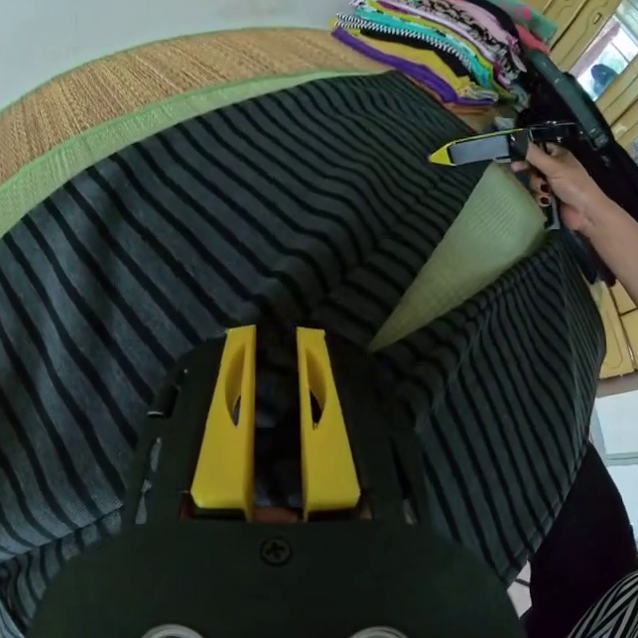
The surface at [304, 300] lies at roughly 22.2 centimeters from the camera.
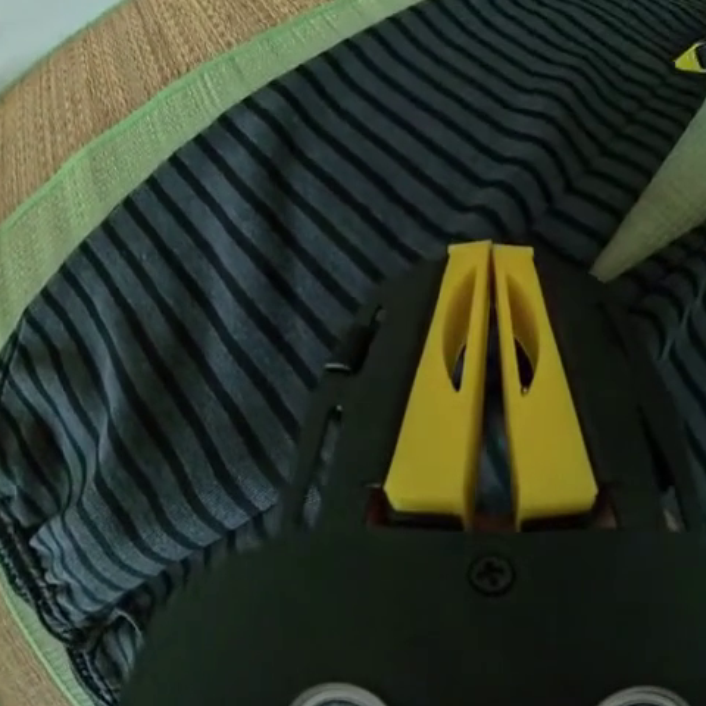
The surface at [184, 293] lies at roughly 30.5 centimeters from the camera.
